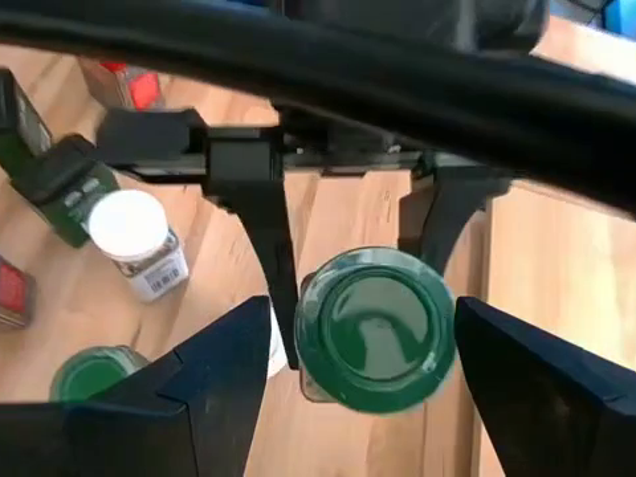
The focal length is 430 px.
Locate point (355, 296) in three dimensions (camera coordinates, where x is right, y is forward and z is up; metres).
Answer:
(0.010, 0.112, -0.015)

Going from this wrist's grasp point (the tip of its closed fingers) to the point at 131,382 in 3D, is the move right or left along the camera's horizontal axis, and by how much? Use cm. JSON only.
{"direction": "left", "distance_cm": 3.9}

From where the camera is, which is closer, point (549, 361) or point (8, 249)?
point (549, 361)

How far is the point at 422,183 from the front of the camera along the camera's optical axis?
17.3 centimetres

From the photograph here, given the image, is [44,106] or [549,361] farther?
[44,106]

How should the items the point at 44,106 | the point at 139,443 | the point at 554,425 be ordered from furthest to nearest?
the point at 44,106 → the point at 554,425 → the point at 139,443

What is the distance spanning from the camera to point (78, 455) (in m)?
0.036

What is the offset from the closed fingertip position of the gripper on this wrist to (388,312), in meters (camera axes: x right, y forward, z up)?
(0.007, 0.002, 0.000)

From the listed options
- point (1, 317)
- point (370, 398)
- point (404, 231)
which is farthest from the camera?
point (1, 317)

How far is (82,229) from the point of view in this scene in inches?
13.59

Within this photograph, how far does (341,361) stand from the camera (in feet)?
0.360

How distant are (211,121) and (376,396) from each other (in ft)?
1.244

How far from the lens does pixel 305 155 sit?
0.168 metres

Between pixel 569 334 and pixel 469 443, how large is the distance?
4.96 inches

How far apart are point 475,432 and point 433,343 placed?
26.9 cm

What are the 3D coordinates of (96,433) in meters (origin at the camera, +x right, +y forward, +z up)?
(-0.020, 0.038, -0.018)

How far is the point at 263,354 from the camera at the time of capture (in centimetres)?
9.4

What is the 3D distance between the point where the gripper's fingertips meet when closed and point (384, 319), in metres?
0.006

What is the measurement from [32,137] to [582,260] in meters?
0.486

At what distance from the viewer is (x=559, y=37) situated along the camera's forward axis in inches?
22.65

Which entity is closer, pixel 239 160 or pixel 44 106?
pixel 239 160

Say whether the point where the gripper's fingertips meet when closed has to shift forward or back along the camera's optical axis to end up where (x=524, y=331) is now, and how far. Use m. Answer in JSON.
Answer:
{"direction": "back", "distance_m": 0.028}

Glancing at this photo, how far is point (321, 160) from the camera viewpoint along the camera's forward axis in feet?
0.556

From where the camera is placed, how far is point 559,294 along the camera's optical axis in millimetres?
376

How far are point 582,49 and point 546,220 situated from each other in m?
0.327

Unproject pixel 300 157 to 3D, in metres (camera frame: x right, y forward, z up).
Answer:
(-0.007, 0.168, 0.032)

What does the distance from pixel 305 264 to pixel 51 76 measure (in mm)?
308
